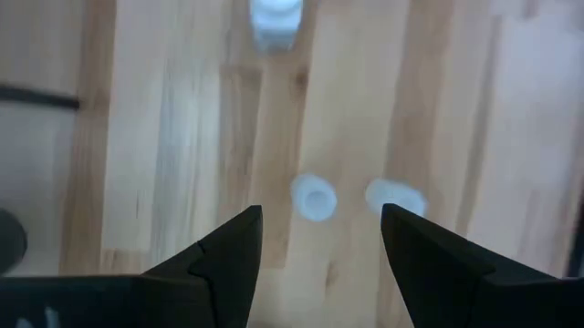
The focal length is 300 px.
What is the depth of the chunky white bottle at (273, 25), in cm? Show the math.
Actual size ≈ 3.5 cm
Endpoints: (252, 25), (299, 25)
Size in the image = 299 - 252 = 47 px
Depth = focal length · actual size / size in the image = 300 · 3.5 / 47 = 22.3 cm
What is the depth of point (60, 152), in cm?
25.7
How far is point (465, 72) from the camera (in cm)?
29.2
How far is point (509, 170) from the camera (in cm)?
30.8
